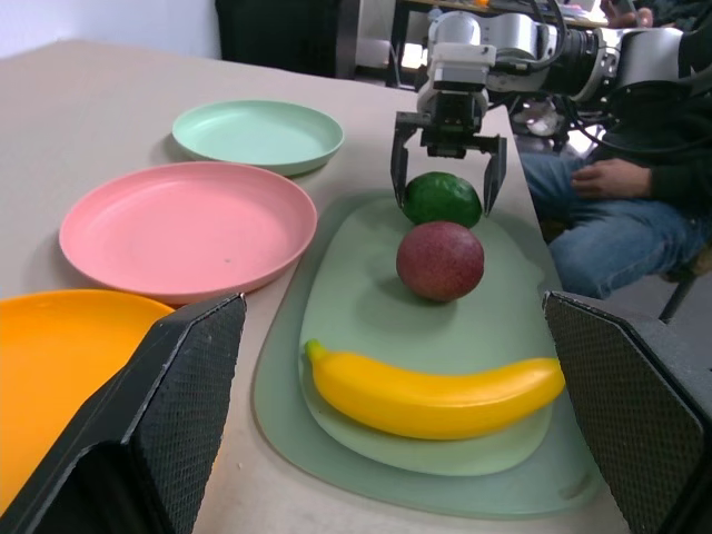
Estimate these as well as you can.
A laser rangefinder at the camera fires one pulse that strikes both the banana and the green fruit at pixel (436, 195). Does the reflection off the banana come back later?
Answer:
no
Which direction should the banana be pushed, away from the camera or toward the camera, so it ends up the same distance from the lens as the green fruit at pixel (436, 195)?
Answer:
away from the camera
